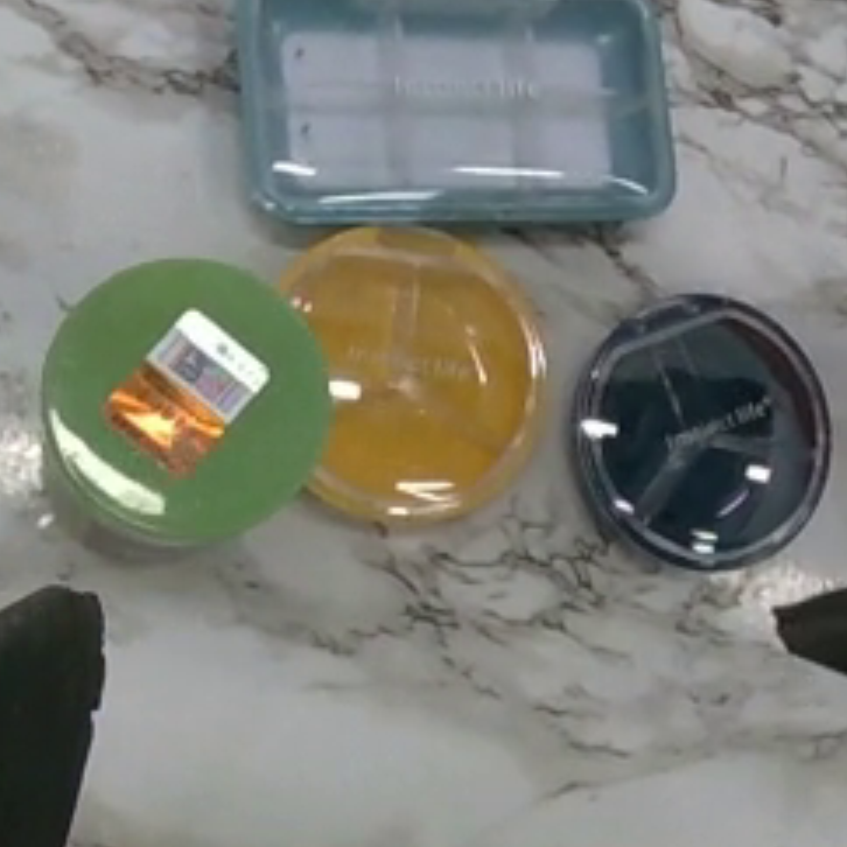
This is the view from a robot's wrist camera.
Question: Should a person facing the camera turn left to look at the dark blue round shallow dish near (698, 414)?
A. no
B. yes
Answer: B

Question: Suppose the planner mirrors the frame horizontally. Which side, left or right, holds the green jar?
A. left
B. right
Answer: B

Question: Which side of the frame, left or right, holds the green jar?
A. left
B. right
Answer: A

